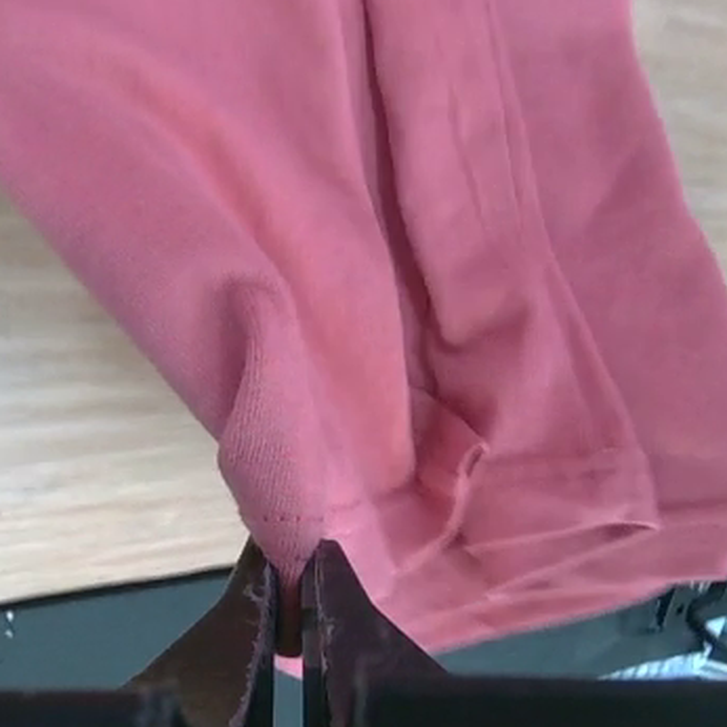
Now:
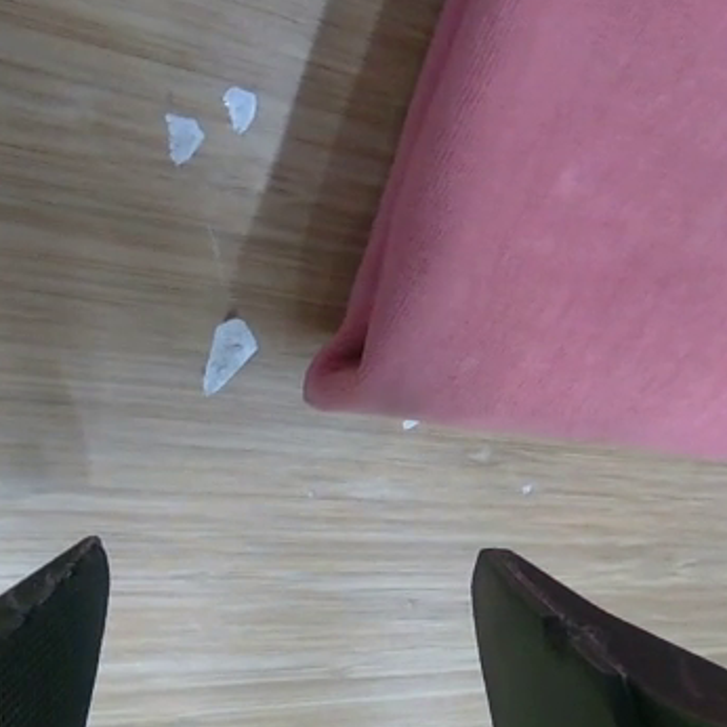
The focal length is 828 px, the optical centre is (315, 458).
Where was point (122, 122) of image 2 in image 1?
out of view
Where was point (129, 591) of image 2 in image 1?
out of view
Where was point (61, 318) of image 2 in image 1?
out of view
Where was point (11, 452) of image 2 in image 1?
out of view
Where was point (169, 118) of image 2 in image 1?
out of view
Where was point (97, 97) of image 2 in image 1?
out of view
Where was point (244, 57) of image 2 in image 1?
out of view
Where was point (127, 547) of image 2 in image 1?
out of view
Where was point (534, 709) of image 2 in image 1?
on the gripper
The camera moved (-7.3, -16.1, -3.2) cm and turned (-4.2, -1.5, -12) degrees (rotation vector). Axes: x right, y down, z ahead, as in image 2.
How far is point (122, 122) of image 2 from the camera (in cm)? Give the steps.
Same point in image 1: out of view, so can't triangulate
Depth ≈ 12.8 cm
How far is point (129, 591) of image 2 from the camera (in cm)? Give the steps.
Same point in image 1: out of view, so can't triangulate
Depth ≈ 18.4 cm
